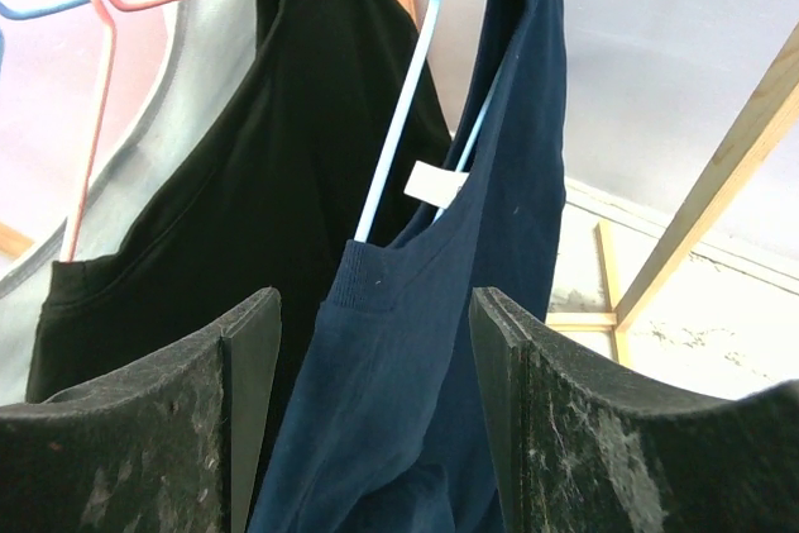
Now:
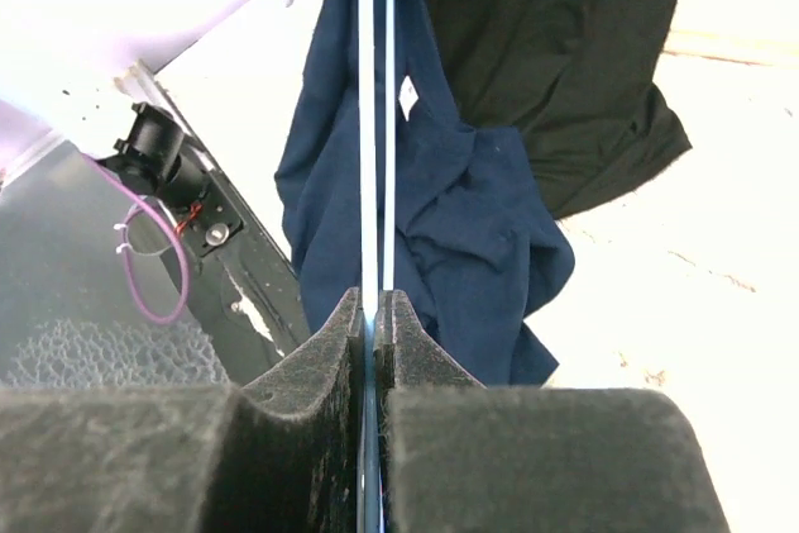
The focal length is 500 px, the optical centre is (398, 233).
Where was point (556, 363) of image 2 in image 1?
out of view
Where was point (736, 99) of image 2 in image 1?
hidden
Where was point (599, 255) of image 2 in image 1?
out of view
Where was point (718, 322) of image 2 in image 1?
out of view
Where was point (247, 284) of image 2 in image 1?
out of view
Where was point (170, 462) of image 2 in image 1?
on the gripper
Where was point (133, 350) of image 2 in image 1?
out of view
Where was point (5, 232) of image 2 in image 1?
out of view
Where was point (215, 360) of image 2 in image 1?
out of view
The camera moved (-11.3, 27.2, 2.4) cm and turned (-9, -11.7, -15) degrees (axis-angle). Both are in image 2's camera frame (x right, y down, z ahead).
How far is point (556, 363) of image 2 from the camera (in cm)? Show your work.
Match in image 1: out of view, so can't triangulate
Depth ~ 45.2 cm
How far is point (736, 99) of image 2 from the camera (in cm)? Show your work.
Match in image 1: hidden, so can't triangulate
Depth ~ 53.3 cm
